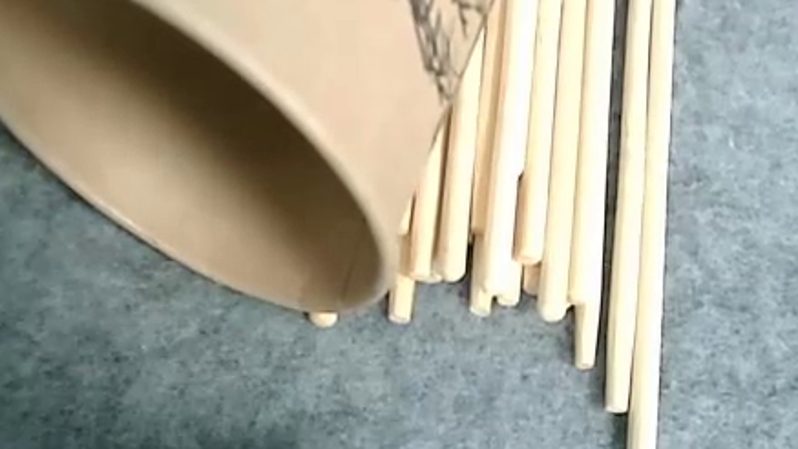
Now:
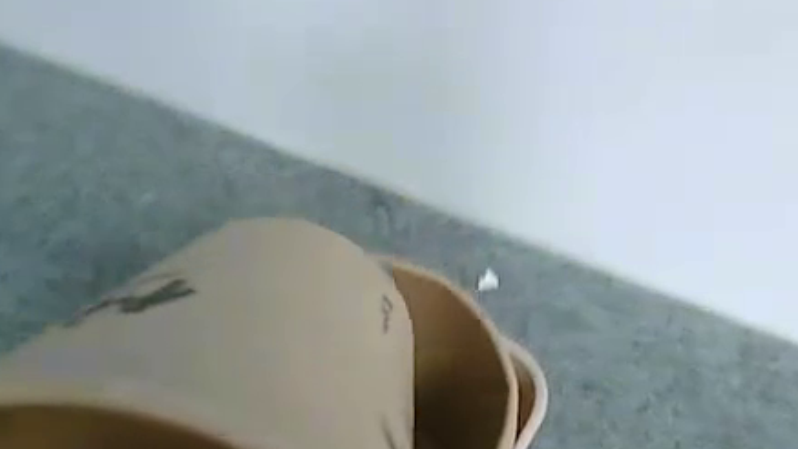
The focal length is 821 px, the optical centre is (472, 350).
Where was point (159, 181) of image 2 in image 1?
out of view
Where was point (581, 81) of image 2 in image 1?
out of view
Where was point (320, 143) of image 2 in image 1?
out of view
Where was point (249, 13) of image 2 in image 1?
out of view
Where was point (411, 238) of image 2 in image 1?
out of view
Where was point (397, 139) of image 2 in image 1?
out of view
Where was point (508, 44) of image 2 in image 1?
out of view
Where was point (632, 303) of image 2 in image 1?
out of view
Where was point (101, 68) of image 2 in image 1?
out of view
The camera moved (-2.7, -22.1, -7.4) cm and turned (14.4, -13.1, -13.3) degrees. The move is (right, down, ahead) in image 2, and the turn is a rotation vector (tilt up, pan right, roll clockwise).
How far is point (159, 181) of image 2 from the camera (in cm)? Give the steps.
In image 1: out of view, so can't triangulate
Estimated depth: about 43.0 cm
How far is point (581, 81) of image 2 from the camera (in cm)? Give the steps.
In image 1: out of view, so can't triangulate
Estimated depth: about 35.6 cm
